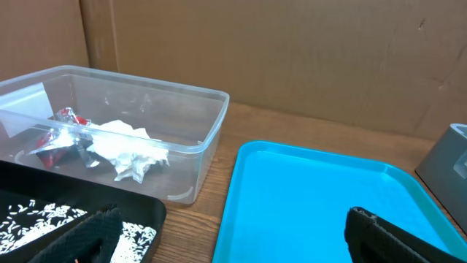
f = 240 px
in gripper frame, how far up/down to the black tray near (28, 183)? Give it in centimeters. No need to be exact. 10 down
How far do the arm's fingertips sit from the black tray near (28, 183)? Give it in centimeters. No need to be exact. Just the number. 30
